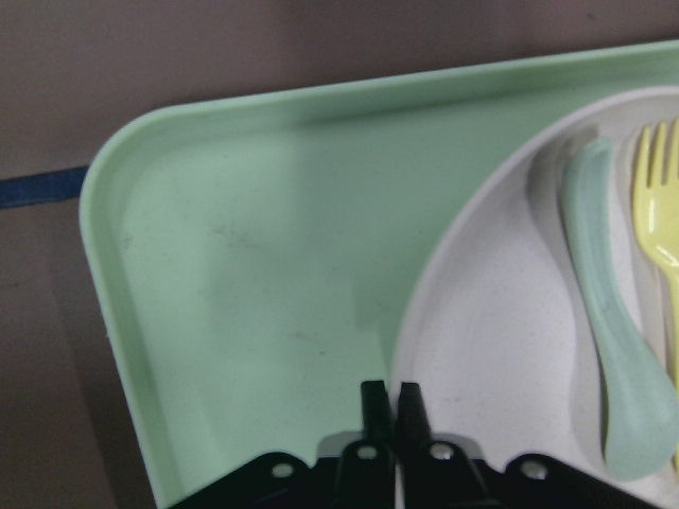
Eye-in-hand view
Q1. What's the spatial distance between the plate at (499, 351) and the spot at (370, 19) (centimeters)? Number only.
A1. 13.5

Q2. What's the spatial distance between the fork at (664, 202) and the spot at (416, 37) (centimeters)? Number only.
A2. 11.9

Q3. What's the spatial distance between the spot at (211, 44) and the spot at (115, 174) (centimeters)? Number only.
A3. 5.6

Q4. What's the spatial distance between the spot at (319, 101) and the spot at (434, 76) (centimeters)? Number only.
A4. 4.4

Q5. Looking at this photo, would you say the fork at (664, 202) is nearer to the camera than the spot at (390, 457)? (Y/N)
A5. N

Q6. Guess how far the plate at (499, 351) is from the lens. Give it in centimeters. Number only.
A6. 19.2

